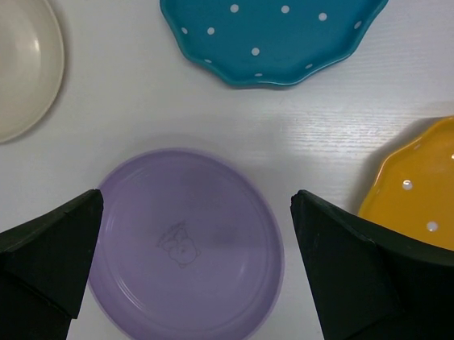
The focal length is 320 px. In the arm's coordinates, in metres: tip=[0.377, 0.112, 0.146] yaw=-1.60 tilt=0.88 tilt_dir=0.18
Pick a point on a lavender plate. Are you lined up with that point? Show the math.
Lavender plate: at (188, 265)
Where the gripper would land if it went straight down: (236, 174)
Gap right in the picture: about -0.051 m
Gap up in the picture: about -0.093 m
Picture right, in the arm's axes = (cos(yaw), sin(yaw)) = (cos(-1.60), sin(-1.60)) = (-0.029, -1.000)
Picture up, in the arm's axes = (-sin(yaw), cos(yaw)) = (1.000, -0.029)
Move = gap right * picture right + gap up * picture up = -0.051 * (-0.029, -1.000) + (-0.093) * (1.000, -0.029) = (-0.092, 0.054) m
Goal = tip + move = (0.377, 0.112) + (-0.092, 0.054) = (0.285, 0.166) m
Length of the move = sqrt((-0.092)^2 + 0.054^2) = 0.107 m
Lined up (within 0.02 m)? 0.107 >= 0.02, so no
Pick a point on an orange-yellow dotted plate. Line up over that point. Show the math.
Orange-yellow dotted plate: at (410, 199)
Where the gripper would land if it went straight down: (236, 174)
Gap right in the picture: about 0.144 m
Gap up in the picture: about -0.021 m
Picture right, in the arm's axes = (cos(yaw), sin(yaw)) = (cos(-1.60), sin(-1.60)) = (-0.029, -1.000)
Picture up, in the arm's axes = (-sin(yaw), cos(yaw)) = (1.000, -0.029)
Move = gap right * picture right + gap up * picture up = 0.144 * (-0.029, -1.000) + (-0.021) * (1.000, -0.029) = (-0.025, -0.143) m
Goal = tip + move = (0.377, 0.112) + (-0.025, -0.143) = (0.352, -0.031) m
Length of the move = sqrt((-0.025)^2 + (-0.143)^2) = 0.145 m
Lined up before moving (within 0.02 m)? 0.145 >= 0.02, so no
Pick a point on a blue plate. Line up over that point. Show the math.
Blue plate: at (266, 18)
Where the gripper would land if it went straight down: (236, 174)
Gap right in the picture: about 0.028 m
Gap up in the picture: about 0.141 m
Picture right, in the arm's axes = (cos(yaw), sin(yaw)) = (cos(-1.60), sin(-1.60)) = (-0.029, -1.000)
Picture up, in the arm's axes = (-sin(yaw), cos(yaw)) = (1.000, -0.029)
Move = gap right * picture right + gap up * picture up = 0.028 * (-0.029, -1.000) + 0.141 * (1.000, -0.029) = (0.140, -0.032) m
Goal = tip + move = (0.377, 0.112) + (0.140, -0.032) = (0.517, 0.080) m
Length of the move = sqrt(0.140^2 + (-0.032)^2) = 0.144 m
Lined up before moving (within 0.02 m)? 0.144 >= 0.02, so no
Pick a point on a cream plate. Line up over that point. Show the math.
Cream plate: at (1, 57)
Where the gripper would land if it went straight down: (236, 174)
Gap right in the picture: about -0.268 m
Gap up in the picture: about 0.130 m
Picture right, in the arm's axes = (cos(yaw), sin(yaw)) = (cos(-1.60), sin(-1.60)) = (-0.029, -1.000)
Picture up, in the arm's axes = (-sin(yaw), cos(yaw)) = (1.000, -0.029)
Move = gap right * picture right + gap up * picture up = -0.268 * (-0.029, -1.000) + 0.130 * (1.000, -0.029) = (0.138, 0.264) m
Goal = tip + move = (0.377, 0.112) + (0.138, 0.264) = (0.515, 0.376) m
Length of the move = sqrt(0.138^2 + 0.264^2) = 0.298 m
Lined up before moving (within 0.02 m)? 0.298 >= 0.02, so no
